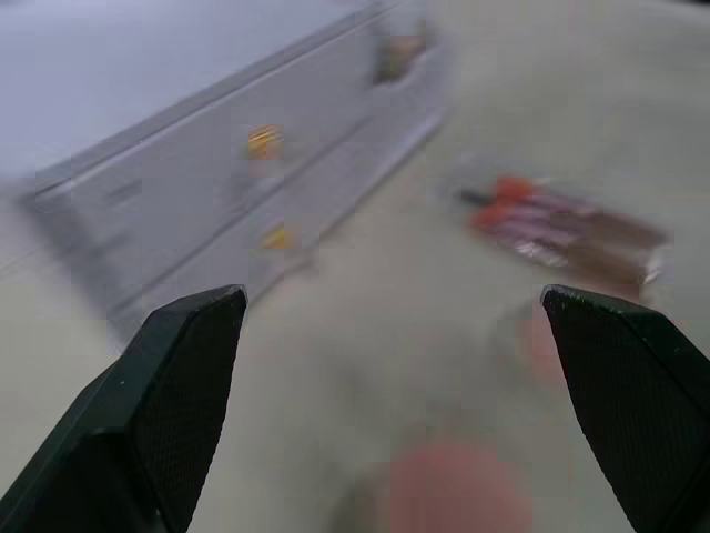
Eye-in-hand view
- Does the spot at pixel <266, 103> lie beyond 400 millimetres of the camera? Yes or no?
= no
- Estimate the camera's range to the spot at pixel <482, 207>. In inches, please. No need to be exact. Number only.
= 12
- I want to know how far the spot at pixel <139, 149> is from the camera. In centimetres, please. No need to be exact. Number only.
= 15
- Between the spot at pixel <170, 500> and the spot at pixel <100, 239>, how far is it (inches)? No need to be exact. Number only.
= 4
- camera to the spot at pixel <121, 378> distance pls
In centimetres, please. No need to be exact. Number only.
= 6
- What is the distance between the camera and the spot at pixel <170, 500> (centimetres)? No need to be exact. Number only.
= 6
